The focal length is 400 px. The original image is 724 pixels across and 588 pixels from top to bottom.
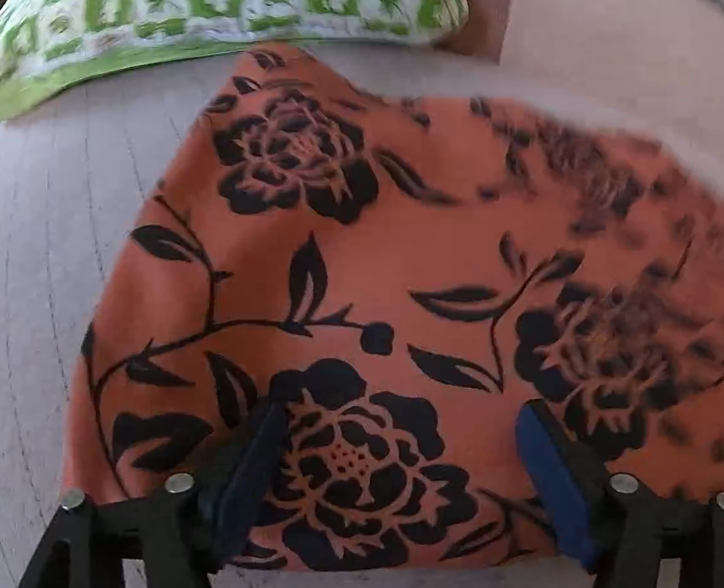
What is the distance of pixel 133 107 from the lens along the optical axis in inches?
10.25

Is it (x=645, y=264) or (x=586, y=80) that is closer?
(x=645, y=264)

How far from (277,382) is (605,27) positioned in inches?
20.01

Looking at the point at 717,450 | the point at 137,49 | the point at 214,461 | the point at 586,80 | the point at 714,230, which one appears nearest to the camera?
the point at 214,461

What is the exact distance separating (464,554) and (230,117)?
7.84 inches

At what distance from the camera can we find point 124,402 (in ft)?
0.32

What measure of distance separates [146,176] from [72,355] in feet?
0.40

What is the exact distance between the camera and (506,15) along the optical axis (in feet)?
1.12

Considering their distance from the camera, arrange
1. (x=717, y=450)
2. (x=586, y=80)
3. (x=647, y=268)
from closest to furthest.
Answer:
(x=717, y=450) < (x=647, y=268) < (x=586, y=80)

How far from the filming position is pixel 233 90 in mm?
177

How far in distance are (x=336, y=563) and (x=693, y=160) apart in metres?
0.51

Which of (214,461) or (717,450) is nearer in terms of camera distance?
(214,461)

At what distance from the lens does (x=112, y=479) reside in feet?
0.29

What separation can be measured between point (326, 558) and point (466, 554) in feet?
0.14

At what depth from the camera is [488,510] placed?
0.10 m

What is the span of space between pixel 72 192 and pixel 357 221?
204 millimetres

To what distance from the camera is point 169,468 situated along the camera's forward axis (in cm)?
9.5

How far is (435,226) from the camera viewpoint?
156 millimetres

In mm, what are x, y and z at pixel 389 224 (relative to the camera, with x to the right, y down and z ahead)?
(11, -27, 153)

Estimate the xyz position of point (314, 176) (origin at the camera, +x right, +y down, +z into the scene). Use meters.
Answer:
(-0.020, -0.048, 0.154)

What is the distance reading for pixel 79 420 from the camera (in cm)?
9.1

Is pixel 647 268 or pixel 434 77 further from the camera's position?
pixel 434 77

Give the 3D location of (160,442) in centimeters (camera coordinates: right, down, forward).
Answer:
(-5.9, 4.2, 9.7)
